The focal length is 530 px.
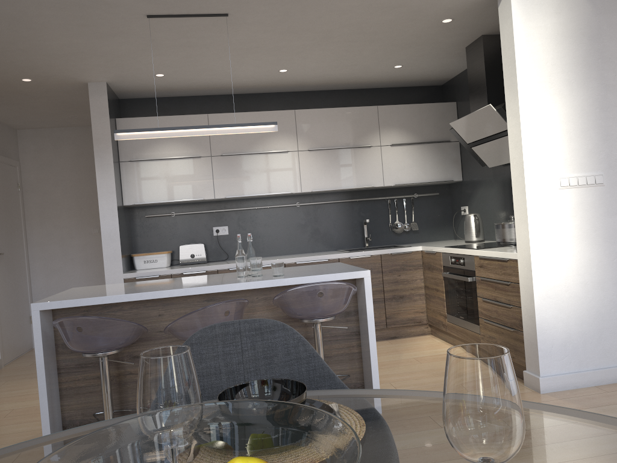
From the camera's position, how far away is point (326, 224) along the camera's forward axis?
549 centimetres

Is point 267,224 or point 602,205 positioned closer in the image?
point 602,205

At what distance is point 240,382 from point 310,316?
1.43 m

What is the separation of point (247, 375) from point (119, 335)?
150cm

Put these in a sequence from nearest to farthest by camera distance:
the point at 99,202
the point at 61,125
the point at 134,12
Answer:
1. the point at 134,12
2. the point at 99,202
3. the point at 61,125

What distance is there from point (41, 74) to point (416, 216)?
3.70m

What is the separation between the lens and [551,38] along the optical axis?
10.7ft

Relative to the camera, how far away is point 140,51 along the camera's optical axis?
390cm

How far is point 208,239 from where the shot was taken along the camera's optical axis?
5298 mm

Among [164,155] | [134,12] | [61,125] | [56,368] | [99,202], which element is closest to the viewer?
[56,368]

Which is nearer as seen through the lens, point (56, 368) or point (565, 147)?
point (56, 368)

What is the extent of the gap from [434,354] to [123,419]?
11.8 feet

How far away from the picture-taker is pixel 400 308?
196 inches

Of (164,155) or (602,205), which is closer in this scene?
(602,205)

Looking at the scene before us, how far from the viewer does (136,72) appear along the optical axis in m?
4.37

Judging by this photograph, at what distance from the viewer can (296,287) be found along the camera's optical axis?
2.79 m

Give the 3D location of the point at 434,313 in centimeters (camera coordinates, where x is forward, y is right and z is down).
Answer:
(485, 114, 75)

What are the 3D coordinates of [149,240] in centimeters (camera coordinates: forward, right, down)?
(521, -155, 9)

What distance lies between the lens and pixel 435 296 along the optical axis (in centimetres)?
479

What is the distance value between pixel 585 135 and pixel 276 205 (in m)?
2.91

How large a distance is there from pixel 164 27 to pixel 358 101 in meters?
2.52

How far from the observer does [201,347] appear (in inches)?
56.2

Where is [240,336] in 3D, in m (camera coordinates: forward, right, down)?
(1.46, -0.19, 0.29)
